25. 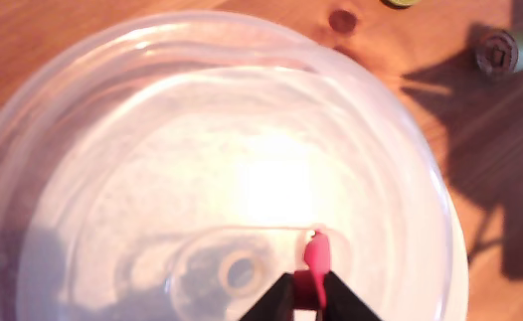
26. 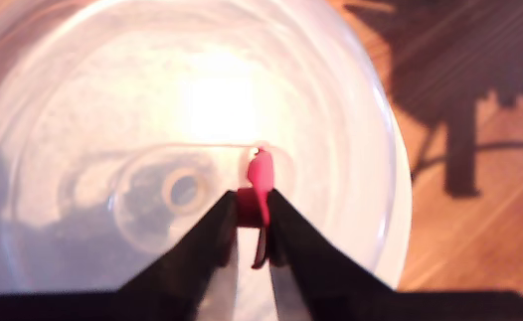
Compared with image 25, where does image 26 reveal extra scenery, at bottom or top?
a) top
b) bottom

b

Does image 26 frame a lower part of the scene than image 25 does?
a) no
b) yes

b

